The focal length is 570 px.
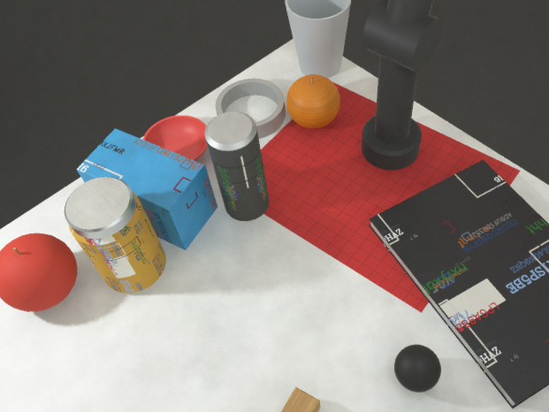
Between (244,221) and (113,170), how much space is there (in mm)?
156

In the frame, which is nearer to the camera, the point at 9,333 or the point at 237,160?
the point at 237,160

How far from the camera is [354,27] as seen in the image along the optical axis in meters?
2.111

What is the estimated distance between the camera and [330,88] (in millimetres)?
703

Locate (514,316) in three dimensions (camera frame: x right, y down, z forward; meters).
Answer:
(0.236, 0.109, 0.557)

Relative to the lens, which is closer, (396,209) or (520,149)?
(396,209)

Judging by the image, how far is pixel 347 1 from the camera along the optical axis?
0.730m

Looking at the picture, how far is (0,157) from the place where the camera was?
1889mm

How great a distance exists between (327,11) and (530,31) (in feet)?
5.050

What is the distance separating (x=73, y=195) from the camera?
55.4 centimetres

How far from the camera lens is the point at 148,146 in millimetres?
643

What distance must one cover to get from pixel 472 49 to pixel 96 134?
4.352ft

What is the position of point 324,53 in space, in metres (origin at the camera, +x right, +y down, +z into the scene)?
(0.067, -0.203, 0.754)

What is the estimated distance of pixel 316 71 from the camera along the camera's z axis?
78.4cm

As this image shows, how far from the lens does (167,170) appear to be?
620mm

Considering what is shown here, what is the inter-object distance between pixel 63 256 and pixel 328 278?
0.278 m
